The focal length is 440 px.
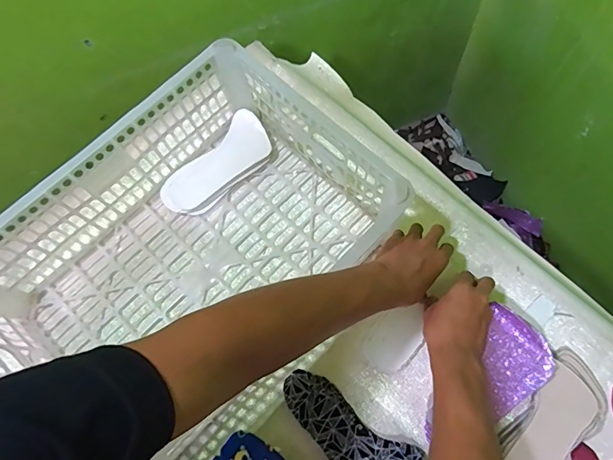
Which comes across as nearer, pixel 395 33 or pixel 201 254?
pixel 201 254

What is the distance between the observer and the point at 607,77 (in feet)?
2.647

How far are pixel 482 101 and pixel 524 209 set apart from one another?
13.01 inches

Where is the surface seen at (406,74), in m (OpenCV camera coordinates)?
(0.278, -0.428, 1.218)

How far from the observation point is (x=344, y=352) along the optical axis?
0.558 meters

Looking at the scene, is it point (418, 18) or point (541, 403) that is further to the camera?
point (418, 18)

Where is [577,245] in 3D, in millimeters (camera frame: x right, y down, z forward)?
(713, 42, 1118)

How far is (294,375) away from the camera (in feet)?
1.792

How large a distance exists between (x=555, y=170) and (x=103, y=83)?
41.35 inches

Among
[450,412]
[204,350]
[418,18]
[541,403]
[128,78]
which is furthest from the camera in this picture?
[418,18]

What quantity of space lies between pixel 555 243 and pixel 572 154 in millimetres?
285

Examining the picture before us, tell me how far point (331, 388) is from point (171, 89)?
16.08 inches

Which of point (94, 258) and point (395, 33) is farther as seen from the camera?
point (395, 33)

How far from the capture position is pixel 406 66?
46.53 inches

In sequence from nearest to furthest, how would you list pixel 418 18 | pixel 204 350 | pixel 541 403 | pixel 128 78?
pixel 204 350 → pixel 541 403 → pixel 128 78 → pixel 418 18

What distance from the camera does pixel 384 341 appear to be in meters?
0.553

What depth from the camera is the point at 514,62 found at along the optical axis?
1.047 meters

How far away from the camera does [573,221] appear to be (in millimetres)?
1105

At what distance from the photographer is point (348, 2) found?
2.966 ft

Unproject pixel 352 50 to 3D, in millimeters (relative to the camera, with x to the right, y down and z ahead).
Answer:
(110, -417, 1032)

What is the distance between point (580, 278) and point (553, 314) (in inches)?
28.21

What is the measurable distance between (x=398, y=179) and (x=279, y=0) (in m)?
0.543

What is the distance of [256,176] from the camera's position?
2.139 feet
